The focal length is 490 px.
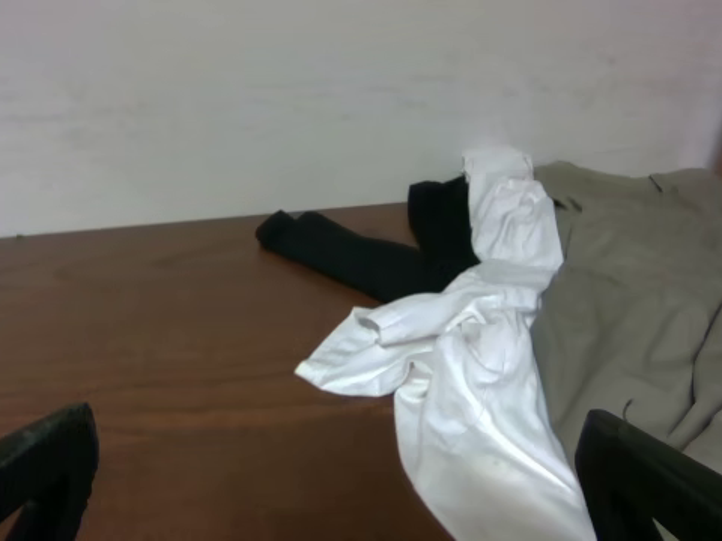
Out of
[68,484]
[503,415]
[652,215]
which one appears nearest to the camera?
[68,484]

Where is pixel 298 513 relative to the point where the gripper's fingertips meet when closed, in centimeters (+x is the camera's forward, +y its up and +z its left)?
(17.0, -9.8, 2.9)

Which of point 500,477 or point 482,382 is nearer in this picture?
point 500,477

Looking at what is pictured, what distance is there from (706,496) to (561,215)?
40.6cm

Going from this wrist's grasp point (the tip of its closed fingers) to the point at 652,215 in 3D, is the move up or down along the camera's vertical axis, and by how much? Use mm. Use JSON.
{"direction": "up", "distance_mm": 83}

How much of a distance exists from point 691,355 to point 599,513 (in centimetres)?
26.1

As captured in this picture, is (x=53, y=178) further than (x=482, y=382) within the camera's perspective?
Yes

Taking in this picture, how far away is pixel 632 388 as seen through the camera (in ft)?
0.942

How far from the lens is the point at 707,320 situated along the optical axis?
1.049 feet

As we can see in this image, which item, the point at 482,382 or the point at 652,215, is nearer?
the point at 482,382

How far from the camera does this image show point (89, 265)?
20.15 inches

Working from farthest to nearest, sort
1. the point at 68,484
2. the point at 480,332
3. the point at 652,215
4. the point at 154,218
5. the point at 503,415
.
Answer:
the point at 154,218, the point at 652,215, the point at 480,332, the point at 503,415, the point at 68,484

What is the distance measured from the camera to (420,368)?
0.329 meters

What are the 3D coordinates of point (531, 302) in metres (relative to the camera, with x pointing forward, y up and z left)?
(0.368, -0.024, -0.126)

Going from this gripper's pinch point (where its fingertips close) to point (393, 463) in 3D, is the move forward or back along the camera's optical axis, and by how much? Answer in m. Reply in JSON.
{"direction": "forward", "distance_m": 0.198}

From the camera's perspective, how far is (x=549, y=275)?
394 mm

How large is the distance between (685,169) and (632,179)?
0.121m

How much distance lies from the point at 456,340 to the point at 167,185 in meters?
0.412

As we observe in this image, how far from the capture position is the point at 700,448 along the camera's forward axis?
0.239 metres

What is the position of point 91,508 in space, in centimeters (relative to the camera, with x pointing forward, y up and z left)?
(26.6, -13.5, 15.2)

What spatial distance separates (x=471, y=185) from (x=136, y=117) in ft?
1.268

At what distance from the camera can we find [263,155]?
57.9 centimetres

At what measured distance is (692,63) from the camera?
23.58 inches

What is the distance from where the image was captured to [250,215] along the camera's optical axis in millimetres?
614

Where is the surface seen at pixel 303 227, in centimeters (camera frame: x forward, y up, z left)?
(52.9, 4.7, 6.3)

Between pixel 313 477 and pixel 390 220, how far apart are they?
363 millimetres

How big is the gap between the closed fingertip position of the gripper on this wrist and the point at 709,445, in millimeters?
229
